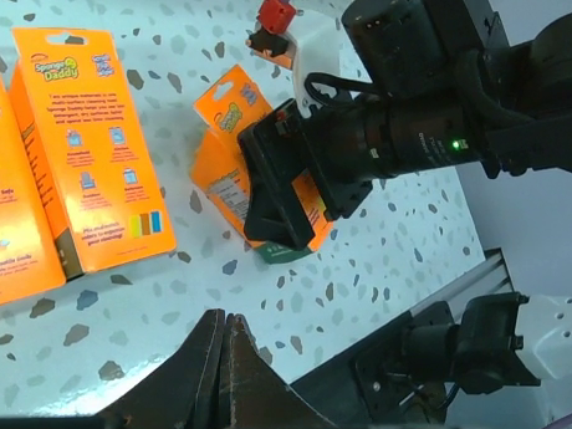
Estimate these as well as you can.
depth check: pixel (x=239, y=228) vs pixel (x=512, y=412), which is farther
(a) pixel (x=239, y=228)
(b) pixel (x=512, y=412)
(b)
Can you tell if pixel (x=369, y=262) is closer to the camera than pixel (x=75, y=97)?
(a) No
(b) Yes
(a)
Which lies at the greater depth: pixel (x=29, y=379) or pixel (x=458, y=21)?
(a) pixel (x=29, y=379)
(b) pixel (x=458, y=21)
(a)
camera to pixel (x=44, y=357) distance pls
(a) 6.3 inches
(b) 24.7 inches
(c) 12.5 inches
(d) 48.9 inches
(c)
Report the point-to-point distance between pixel (x=44, y=357) and pixel (x=239, y=228).
(a) 4.7 inches
(b) 21.8 inches
(c) 7.9 inches
(d) 13.1 inches
(c)
